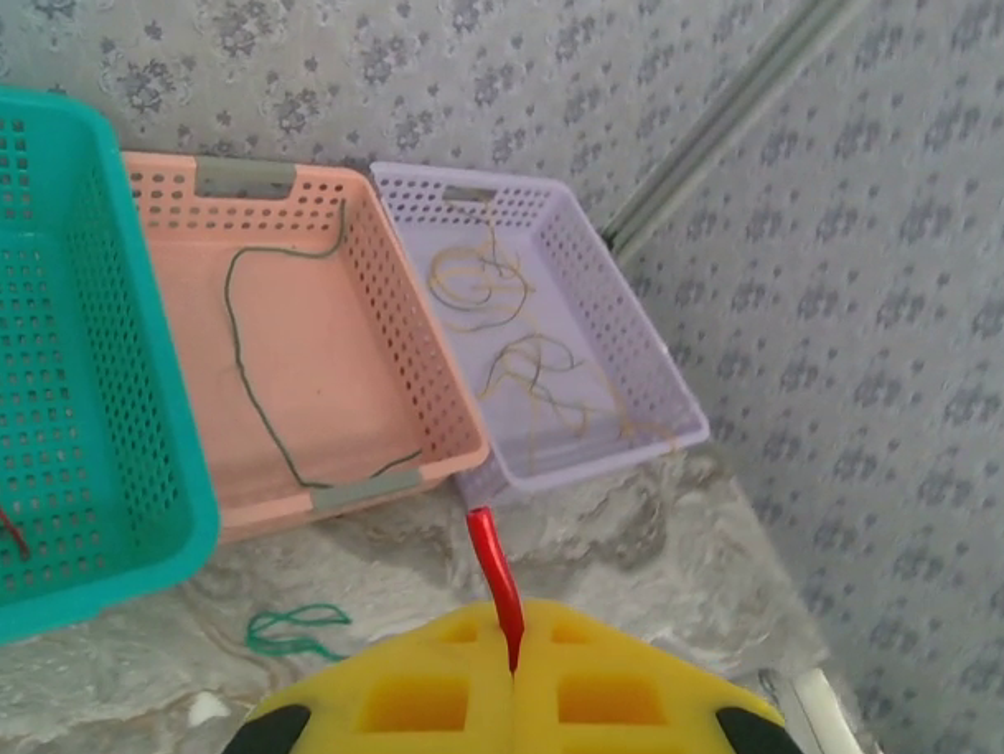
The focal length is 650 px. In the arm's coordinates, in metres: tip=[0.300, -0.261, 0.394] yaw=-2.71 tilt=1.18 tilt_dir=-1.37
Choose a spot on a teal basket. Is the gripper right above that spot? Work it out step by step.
Teal basket: at (83, 438)
Spot straight below the gripper: below the picture
Gap right in the picture ≈ -0.126 m
Gap up in the picture ≈ 0.211 m
Picture right, in the arm's axes = (cos(yaw), sin(yaw)) = (cos(-2.71), sin(-2.71)) = (-0.908, -0.418)
Picture up, in the arm's axes = (-sin(yaw), cos(yaw)) = (0.418, -0.908)
Move = gap right * picture right + gap up * picture up = -0.126 * (-0.908, -0.418) + 0.211 * (0.418, -0.908) = (0.203, -0.139) m
Target = tip + move = (0.300, -0.261) + (0.203, -0.139) = (0.503, -0.400) m
Length of the move = sqrt(0.203^2 + (-0.139)^2) = 0.246 m
Lined up (within 0.02 m)? 0.246 >= 0.02, so no
